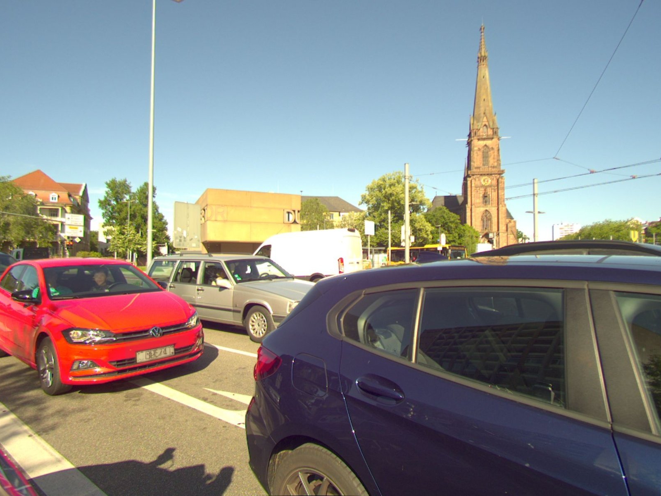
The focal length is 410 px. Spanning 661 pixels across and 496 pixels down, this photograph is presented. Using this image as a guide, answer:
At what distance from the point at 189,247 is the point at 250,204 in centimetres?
2433

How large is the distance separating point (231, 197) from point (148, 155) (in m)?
22.2

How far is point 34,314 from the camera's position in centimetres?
458

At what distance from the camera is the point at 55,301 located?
4487 millimetres

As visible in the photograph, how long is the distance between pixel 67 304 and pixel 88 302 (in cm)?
21

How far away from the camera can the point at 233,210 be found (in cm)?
3811

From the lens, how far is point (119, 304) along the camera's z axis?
15.4ft

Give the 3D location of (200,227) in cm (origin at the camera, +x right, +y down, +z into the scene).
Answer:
(-490, -78, 1535)

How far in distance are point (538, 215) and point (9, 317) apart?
32.3m

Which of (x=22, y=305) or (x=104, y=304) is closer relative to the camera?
(x=104, y=304)

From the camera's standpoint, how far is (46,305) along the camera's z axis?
4504 millimetres

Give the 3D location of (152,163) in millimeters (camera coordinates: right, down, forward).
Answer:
(-7062, -3250, 16087)

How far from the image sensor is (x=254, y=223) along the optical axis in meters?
38.9

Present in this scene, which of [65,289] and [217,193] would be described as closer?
[65,289]

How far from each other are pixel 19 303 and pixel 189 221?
33.1 feet

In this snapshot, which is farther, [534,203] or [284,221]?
[284,221]

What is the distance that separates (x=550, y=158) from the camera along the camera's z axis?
61.5 feet

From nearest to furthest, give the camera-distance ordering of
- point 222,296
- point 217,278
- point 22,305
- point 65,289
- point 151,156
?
point 22,305
point 65,289
point 222,296
point 217,278
point 151,156

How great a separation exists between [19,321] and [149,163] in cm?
1249

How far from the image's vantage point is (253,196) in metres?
39.0

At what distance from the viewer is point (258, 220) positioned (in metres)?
39.1

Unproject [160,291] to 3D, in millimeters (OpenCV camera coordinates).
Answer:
(-2292, 568, 5473)

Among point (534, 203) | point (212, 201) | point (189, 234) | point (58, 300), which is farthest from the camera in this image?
point (212, 201)
